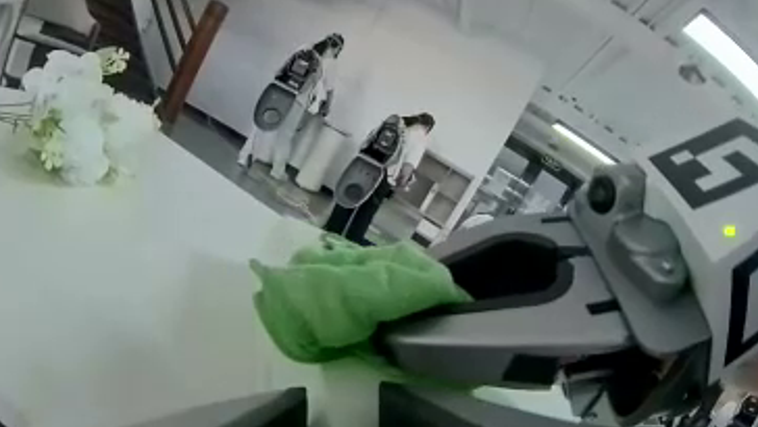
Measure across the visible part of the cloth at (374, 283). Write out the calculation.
Physical size ~ 8.3 cm
Endpoints: (260, 324), (439, 261)
Size in pixels = sqrt((439 - 260)**2 + (324 - 261)**2) = 190 px
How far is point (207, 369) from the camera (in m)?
0.157
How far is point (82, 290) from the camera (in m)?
0.149
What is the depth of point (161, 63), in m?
3.112
